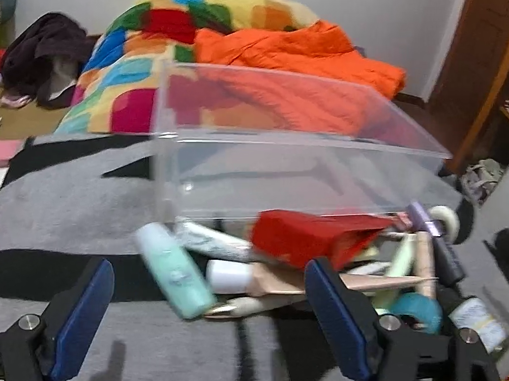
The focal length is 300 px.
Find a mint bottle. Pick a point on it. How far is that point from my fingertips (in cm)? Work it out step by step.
Where the fingertips would meet: at (209, 260), depth ~ 13.1 cm
Mint bottle: at (175, 271), depth ~ 17.6 cm
Forward = object depth - fingertip depth = 17.6 - 13.1 = 4.5 cm
Right of the fingertips ~ -2.0 cm
Down from the fingertips ~ 1.9 cm
Straight-line distance = sqrt(forward**2 + right**2 + down**2) = sqrt(4.5**2 + (-2.0)**2 + 1.9**2) = 5.3 cm
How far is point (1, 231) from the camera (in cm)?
19.3
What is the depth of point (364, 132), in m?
0.346
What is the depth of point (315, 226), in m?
0.165
